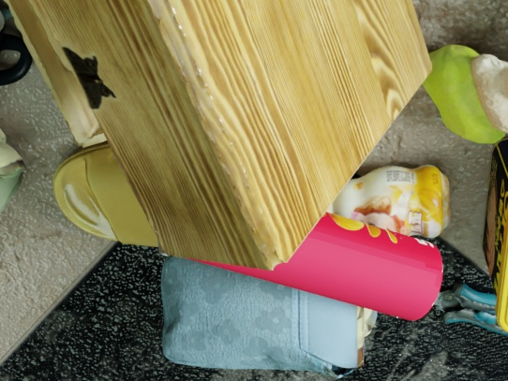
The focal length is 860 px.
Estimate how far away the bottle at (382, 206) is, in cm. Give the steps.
Opposite edges: (332, 204), (449, 204)
Actual span parallel to the image plane ≈ 10.2 cm
Span in pixels = 449 - 332 = 117 px
Distance = focal length × actual span / span in pixels = 860 × 10.2 / 117 = 75.0 cm
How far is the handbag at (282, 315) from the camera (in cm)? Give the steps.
Opposite edges: (162, 307), (363, 356)
Actual span parallel to the image plane ≈ 19.0 cm
Span in pixels = √((363 - 162)² + (356 - 307)²) = 207 px
Distance = focal length × actual span / span in pixels = 860 × 19.0 / 207 = 78.9 cm
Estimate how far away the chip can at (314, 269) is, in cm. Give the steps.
Opposite edges: (196, 261), (411, 320)
Actual span parallel to the image plane ≈ 17.8 cm
Span in pixels = √((411 - 196)² + (320 - 261)²) = 223 px
Distance = focal length × actual span / span in pixels = 860 × 17.8 / 223 = 68.6 cm
